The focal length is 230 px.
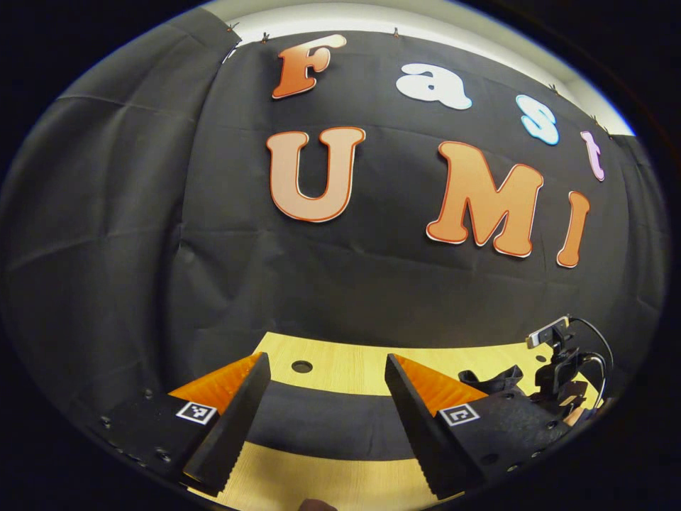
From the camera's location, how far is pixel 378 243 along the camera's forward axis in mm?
612

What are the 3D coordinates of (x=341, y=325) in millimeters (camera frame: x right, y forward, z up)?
(5, 699, -255)

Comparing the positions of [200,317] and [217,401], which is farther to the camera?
[200,317]

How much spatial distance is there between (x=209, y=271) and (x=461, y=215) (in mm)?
802

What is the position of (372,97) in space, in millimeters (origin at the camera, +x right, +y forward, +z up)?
(101, 505, 521)

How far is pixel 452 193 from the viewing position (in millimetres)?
533

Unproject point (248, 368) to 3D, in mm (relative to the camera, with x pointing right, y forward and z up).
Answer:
(-57, 118, -81)

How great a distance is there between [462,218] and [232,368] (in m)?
0.614

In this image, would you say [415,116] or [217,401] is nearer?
[217,401]

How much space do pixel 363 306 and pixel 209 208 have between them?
0.598m

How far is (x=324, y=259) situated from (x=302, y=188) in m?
0.242

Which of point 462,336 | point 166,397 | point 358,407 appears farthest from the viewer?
point 462,336

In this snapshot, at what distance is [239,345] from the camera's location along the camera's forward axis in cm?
73.1

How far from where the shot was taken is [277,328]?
74.2 cm

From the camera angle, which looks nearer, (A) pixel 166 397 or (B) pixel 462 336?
(A) pixel 166 397

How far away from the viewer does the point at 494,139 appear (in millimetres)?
460

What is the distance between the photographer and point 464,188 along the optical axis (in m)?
0.519

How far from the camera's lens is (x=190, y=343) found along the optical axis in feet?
2.143

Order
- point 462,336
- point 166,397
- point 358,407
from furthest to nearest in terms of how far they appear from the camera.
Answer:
1. point 462,336
2. point 358,407
3. point 166,397

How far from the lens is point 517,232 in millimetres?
500

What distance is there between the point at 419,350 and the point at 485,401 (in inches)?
27.52

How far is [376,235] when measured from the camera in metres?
0.610

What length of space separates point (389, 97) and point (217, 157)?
0.560m
